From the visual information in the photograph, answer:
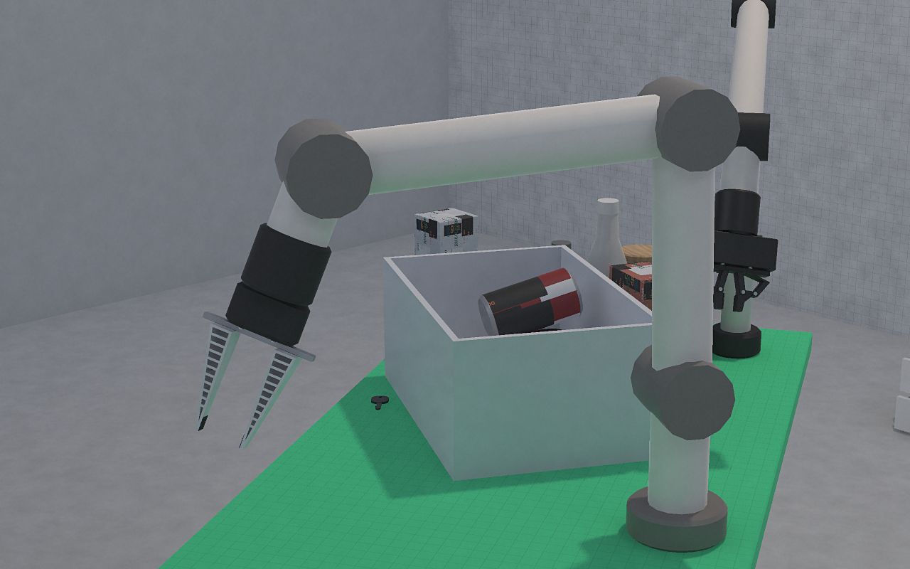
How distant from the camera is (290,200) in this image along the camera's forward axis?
1453 mm

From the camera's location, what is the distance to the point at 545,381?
1.779 metres

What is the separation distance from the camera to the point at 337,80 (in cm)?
520.7

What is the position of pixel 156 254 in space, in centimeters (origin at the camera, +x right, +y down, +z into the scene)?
(-93.7, -9.5, 483.6)

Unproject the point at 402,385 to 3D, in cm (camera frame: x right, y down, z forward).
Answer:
(-7.0, 13.4, 202.9)

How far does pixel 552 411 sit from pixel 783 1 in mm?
2985

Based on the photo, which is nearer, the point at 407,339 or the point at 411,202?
the point at 407,339

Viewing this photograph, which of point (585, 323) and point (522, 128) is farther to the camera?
point (585, 323)

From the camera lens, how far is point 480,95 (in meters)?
5.464

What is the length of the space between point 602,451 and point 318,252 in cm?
52.5

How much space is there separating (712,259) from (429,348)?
43.3 cm

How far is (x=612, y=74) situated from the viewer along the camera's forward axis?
500.7cm

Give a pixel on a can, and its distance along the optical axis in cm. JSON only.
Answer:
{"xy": [531, 304], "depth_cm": 194.8}

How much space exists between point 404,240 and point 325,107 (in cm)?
59.4

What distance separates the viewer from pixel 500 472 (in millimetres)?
1796

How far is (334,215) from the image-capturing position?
56.95 inches

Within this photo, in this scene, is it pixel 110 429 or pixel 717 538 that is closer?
pixel 717 538

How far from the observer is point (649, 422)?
182.8cm
